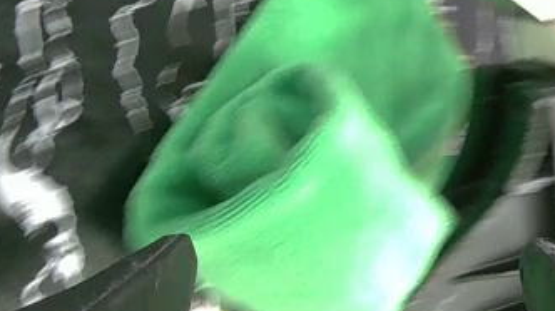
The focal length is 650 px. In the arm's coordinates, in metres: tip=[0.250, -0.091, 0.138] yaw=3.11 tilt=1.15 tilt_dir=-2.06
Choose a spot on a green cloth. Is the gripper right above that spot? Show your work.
Green cloth: at (301, 169)
Where the gripper would land: (108, 240)
Error right in the picture ~ 0.026 m
Error up in the picture ~ 0.024 m
Picture right, in the arm's axes = (cos(yaw), sin(yaw)) = (cos(3.11), sin(3.11)) = (-1.000, 0.032)
Picture up, in the arm's axes = (-sin(yaw), cos(yaw)) = (-0.032, -1.000)
Move = error right * picture right + error up * picture up = 0.026 * (-1.000, 0.032) + 0.024 * (-0.032, -1.000) = (-0.027, -0.023) m
Target = tip + move = (0.250, -0.091) + (-0.027, -0.023) = (0.223, -0.114) m
Distance to move = sqrt((-0.027)**2 + (-0.023)**2) = 0.035 m
Lined up (within 0.02 m)? 0.035 >= 0.02, so no
